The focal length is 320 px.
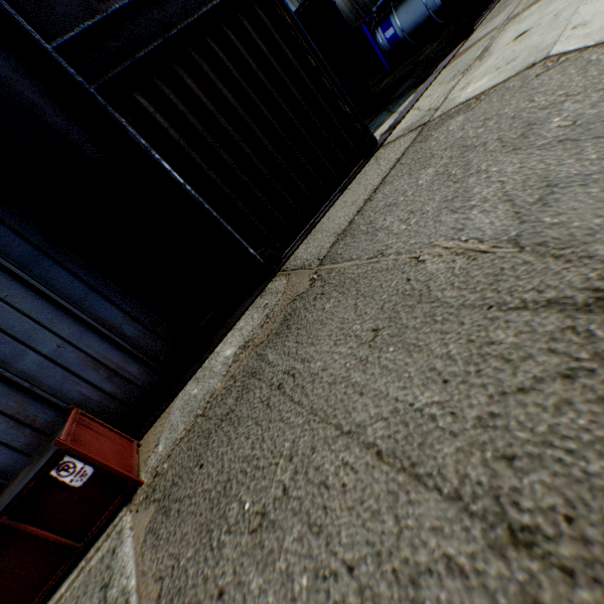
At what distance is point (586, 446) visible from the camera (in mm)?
1529

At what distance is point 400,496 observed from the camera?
1.97m

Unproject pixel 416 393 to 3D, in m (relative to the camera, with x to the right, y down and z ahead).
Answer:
(0.87, 0.69, 2.39)

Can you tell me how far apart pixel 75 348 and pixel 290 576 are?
507 cm

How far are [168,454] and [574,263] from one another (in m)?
5.05

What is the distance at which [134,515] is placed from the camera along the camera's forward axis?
401 centimetres

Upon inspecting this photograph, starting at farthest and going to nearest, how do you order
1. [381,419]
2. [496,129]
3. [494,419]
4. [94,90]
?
1. [94,90]
2. [496,129]
3. [381,419]
4. [494,419]

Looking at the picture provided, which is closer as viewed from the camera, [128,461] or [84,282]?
[128,461]

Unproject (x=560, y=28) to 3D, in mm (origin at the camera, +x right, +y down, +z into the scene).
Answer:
(4454, -4704, 5352)

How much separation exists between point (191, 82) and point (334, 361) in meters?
6.01

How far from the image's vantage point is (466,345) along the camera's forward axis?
7.80 ft

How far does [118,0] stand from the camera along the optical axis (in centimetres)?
540

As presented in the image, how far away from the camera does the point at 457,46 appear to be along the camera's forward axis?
10106 millimetres

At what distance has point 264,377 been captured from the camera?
4138mm

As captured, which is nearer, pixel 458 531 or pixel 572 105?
pixel 458 531

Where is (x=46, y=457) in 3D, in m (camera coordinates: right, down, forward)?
(-3.22, 1.96, 4.08)

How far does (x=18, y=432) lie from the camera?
5060mm

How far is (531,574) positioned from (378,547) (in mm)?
773

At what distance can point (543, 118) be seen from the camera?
3981 millimetres

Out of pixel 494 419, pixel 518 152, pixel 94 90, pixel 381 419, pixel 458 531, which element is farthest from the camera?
pixel 94 90

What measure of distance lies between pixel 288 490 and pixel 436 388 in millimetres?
1445

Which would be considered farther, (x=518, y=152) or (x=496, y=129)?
(x=496, y=129)

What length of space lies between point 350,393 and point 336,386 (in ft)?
0.72
